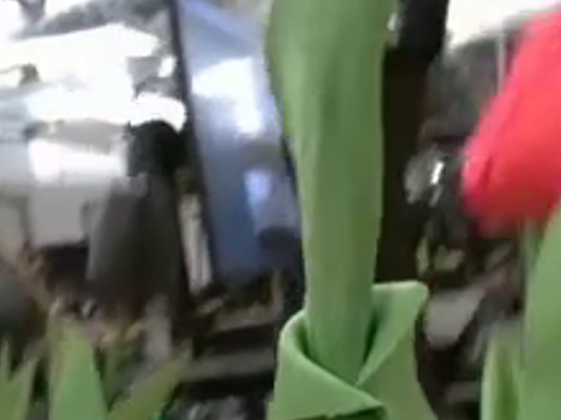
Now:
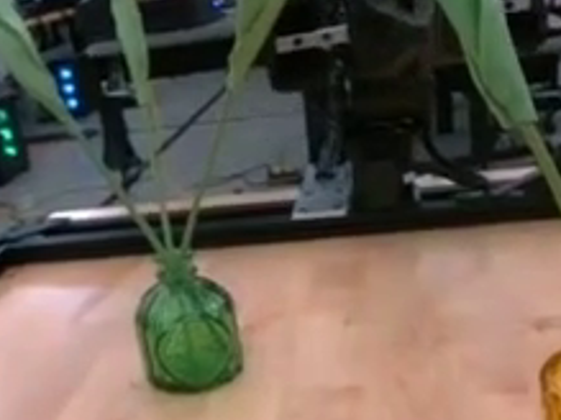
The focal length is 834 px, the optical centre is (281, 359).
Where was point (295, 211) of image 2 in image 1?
out of view
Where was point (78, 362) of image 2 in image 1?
out of view
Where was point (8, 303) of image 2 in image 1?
out of view
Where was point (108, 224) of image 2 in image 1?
out of view
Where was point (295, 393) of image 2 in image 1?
out of view
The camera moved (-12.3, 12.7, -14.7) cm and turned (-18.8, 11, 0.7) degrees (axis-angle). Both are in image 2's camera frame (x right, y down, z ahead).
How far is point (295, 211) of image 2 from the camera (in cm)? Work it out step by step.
In image 1: out of view, so can't triangulate
Depth ~ 77.7 cm
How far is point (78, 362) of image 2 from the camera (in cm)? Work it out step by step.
In image 1: out of view, so can't triangulate
Depth ~ 58.9 cm
